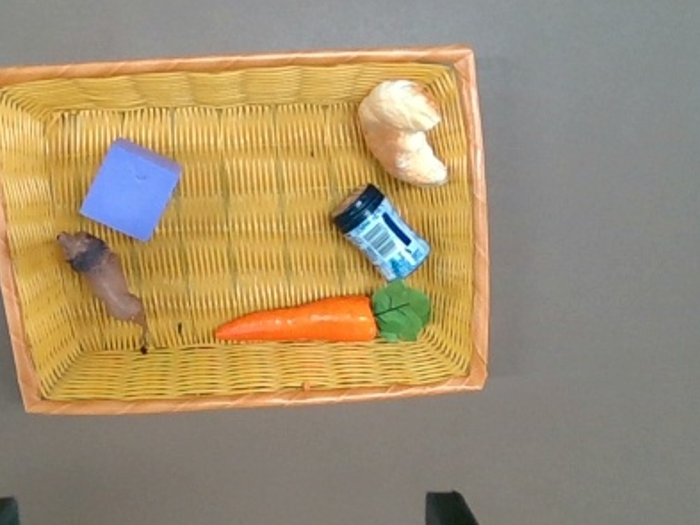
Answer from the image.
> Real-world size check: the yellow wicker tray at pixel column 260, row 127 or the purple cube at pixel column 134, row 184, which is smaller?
purple cube
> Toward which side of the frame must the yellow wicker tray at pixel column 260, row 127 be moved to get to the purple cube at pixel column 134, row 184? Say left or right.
left
